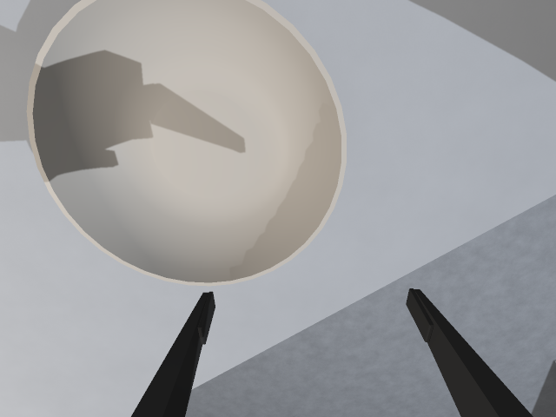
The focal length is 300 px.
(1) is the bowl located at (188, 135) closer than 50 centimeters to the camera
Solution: Yes.
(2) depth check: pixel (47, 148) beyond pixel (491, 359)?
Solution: No.
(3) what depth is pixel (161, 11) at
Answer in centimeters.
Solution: 15.2
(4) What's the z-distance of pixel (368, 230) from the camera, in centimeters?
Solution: 24.0
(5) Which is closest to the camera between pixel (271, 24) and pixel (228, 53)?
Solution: pixel (271, 24)
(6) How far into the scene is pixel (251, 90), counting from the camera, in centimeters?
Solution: 18.8
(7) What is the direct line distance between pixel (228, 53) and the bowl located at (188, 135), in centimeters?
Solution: 5.9
